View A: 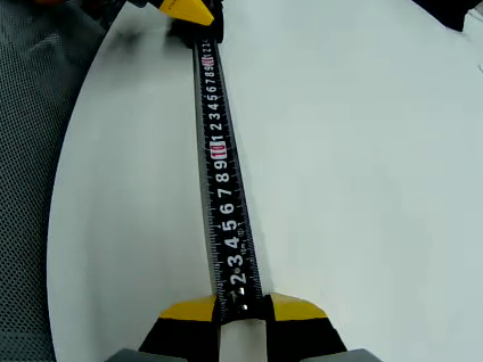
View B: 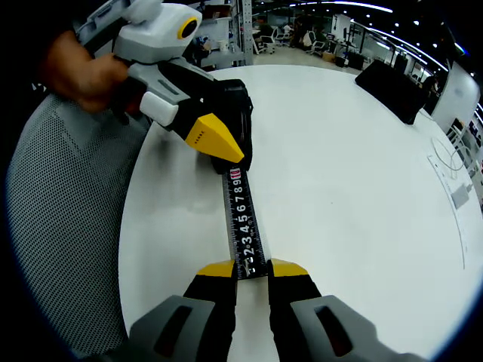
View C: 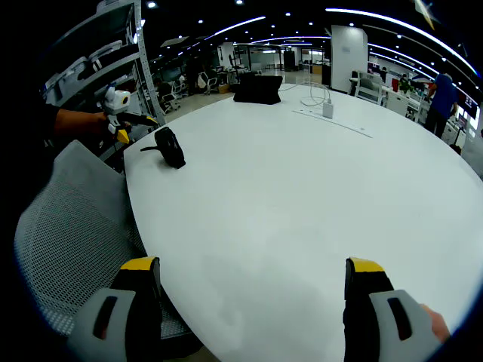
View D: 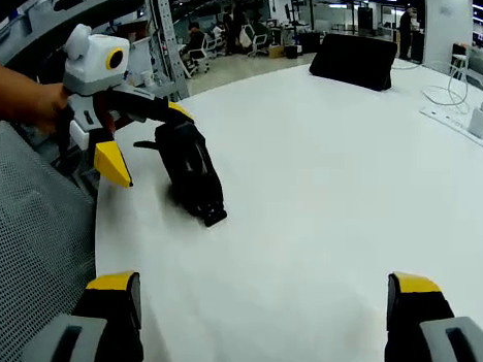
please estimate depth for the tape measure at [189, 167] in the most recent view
Looks like 20.3 centimetres.
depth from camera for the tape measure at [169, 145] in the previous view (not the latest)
Maybe 32.7 centimetres.
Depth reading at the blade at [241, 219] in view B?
Looks like 13.6 centimetres.
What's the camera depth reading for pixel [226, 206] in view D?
I'd estimate 22.9 centimetres.
